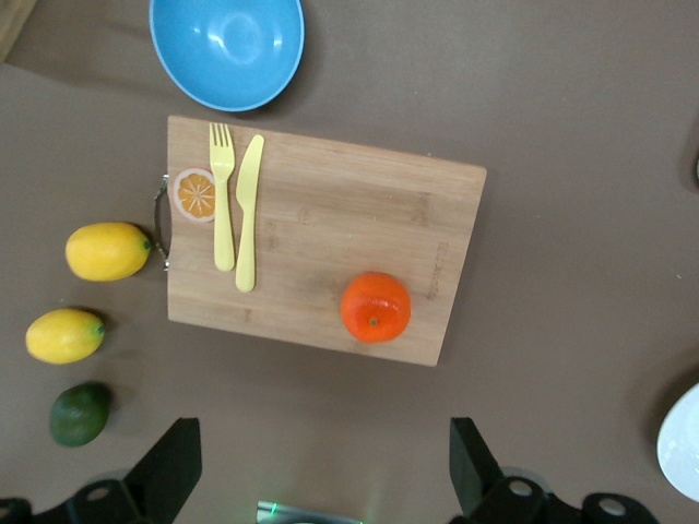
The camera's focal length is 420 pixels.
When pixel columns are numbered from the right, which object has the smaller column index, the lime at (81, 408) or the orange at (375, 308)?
The orange.
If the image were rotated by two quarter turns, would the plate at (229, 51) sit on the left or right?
Right.
